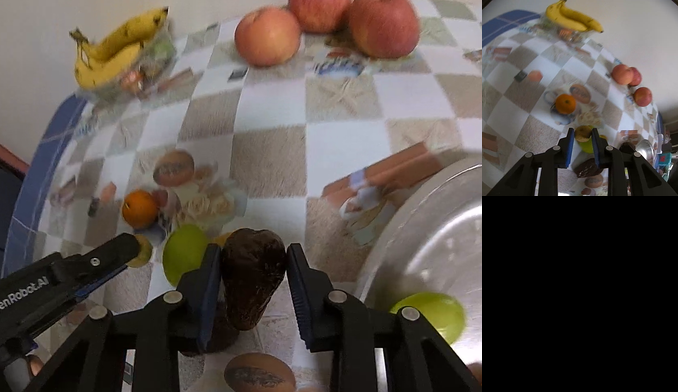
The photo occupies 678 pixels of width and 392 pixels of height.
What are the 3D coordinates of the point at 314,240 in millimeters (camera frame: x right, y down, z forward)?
(52, 31, 169)

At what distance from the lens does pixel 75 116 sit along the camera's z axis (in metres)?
0.457

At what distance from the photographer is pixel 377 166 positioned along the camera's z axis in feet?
0.535

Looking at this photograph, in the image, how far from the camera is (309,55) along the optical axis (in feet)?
0.789

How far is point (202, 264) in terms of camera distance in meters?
0.106

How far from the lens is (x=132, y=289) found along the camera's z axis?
0.216 meters

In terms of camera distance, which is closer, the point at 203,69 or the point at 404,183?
the point at 404,183

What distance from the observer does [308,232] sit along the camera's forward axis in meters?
0.173

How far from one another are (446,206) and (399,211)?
0.044m

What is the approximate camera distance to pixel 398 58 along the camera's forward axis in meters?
0.190

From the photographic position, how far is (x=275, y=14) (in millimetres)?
204

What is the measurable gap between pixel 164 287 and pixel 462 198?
0.247m

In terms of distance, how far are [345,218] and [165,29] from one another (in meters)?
0.377

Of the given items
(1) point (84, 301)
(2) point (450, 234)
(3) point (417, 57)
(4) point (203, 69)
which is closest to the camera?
(2) point (450, 234)

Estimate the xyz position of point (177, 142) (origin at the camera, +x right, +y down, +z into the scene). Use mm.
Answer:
(-69, -56, 257)

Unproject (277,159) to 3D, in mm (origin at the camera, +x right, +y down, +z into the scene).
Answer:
(30, -29, 201)

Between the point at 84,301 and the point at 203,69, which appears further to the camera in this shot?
the point at 203,69

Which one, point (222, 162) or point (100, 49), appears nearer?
point (222, 162)

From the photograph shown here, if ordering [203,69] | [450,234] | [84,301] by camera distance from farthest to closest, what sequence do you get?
[203,69], [84,301], [450,234]

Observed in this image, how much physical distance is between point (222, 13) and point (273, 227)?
0.364 m

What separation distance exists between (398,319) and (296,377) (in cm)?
11.1

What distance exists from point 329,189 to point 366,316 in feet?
0.394

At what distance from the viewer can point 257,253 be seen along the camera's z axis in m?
0.119
